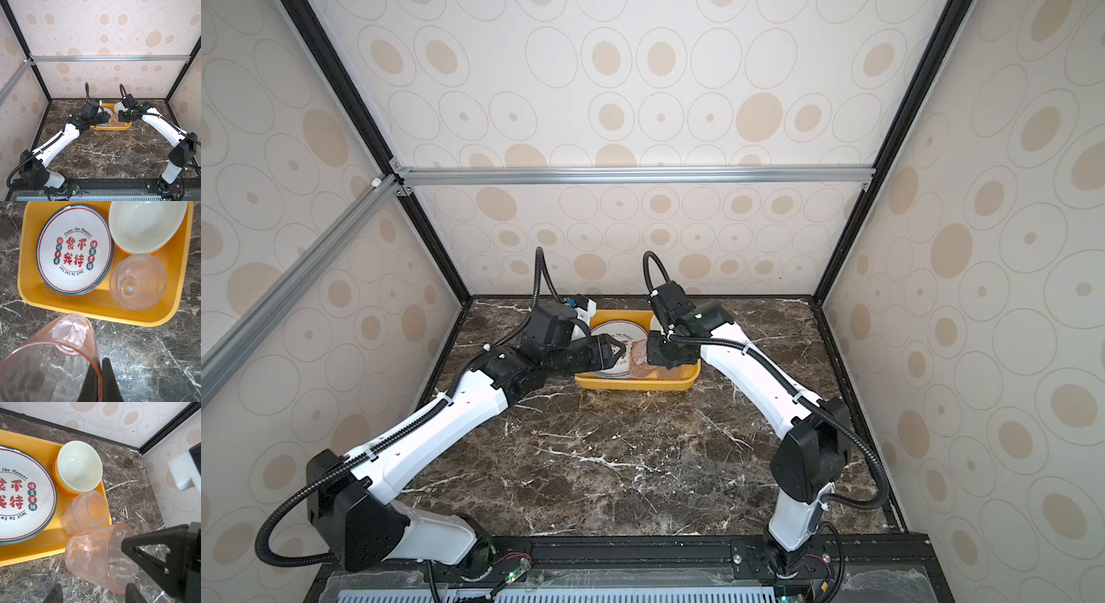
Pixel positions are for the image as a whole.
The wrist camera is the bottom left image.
(1) How far ahead of your fingertips is the cream bowl near (80, 469), counting only the way the gripper faces?
Solution: 323 millimetres
(2) how much do i slide the jaws over and up or down so they're lined up on the cream bowl near (80, 469)
Solution: 33 millimetres left, then 26 millimetres up
